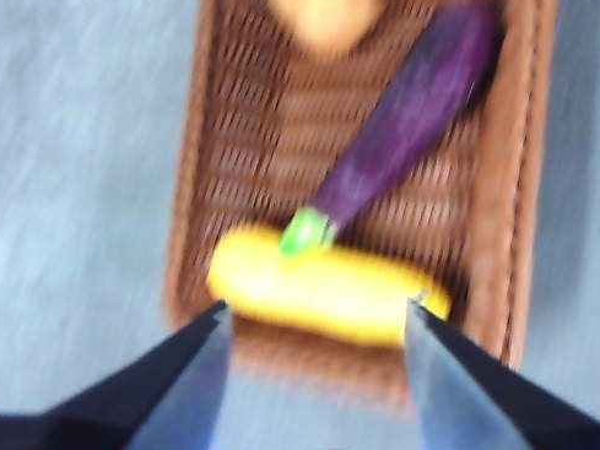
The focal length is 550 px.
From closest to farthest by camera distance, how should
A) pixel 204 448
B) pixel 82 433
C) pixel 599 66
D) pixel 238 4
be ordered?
pixel 82 433 → pixel 204 448 → pixel 599 66 → pixel 238 4

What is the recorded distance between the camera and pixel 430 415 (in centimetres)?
11.4

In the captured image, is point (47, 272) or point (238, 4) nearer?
point (238, 4)

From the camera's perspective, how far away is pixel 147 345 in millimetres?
399

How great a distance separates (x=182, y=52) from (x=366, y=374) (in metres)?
0.27

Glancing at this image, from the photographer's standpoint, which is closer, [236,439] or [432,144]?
[432,144]

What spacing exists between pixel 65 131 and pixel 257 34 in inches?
7.92

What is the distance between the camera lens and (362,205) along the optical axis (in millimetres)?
284

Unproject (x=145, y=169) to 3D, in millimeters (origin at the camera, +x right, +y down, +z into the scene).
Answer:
(-113, -41, 412)

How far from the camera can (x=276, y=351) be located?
0.29 metres

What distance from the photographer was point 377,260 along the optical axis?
317 millimetres

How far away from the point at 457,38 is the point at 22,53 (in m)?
0.38

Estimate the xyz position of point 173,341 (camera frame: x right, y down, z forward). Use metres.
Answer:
(-0.024, 0.022, 0.106)

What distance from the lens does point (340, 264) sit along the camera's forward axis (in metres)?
0.29

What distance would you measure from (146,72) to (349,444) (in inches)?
11.68

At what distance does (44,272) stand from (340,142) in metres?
0.27

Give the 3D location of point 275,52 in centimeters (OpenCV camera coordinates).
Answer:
(-1.5, -10.9, 34.6)

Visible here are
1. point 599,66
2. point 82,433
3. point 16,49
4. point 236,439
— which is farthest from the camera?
point 16,49

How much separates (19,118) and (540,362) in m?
0.44

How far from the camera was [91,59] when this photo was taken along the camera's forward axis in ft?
1.46

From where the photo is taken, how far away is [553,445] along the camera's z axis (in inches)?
2.70

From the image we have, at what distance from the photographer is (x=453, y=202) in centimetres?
30.1

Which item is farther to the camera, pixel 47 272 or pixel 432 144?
pixel 47 272
